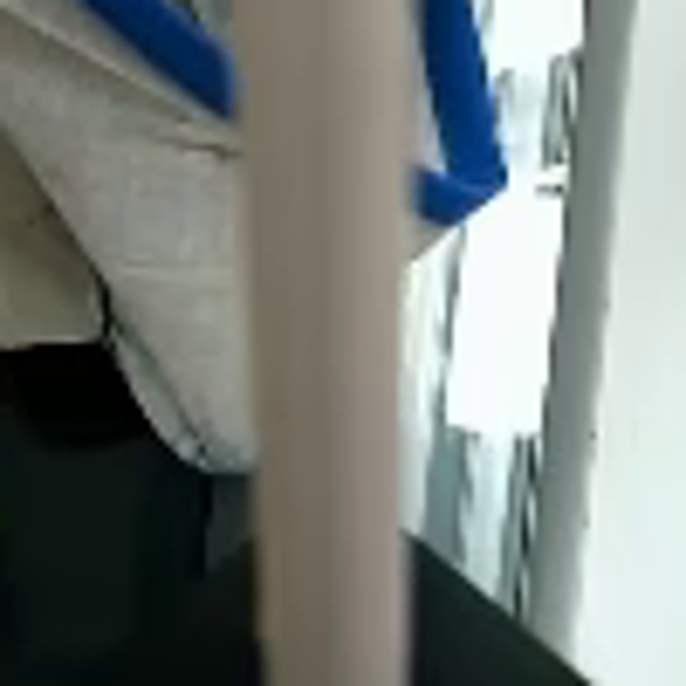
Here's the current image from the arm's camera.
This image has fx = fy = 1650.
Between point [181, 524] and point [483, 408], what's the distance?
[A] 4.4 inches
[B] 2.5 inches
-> [B]
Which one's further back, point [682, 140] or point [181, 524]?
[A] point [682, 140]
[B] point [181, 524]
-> [A]
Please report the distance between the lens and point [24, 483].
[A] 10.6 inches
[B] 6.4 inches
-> [A]
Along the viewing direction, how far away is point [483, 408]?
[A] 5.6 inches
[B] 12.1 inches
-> [B]
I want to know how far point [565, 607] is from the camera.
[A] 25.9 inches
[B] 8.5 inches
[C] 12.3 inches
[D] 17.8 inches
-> [C]
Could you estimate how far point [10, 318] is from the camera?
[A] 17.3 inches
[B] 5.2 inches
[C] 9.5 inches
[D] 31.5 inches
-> [C]
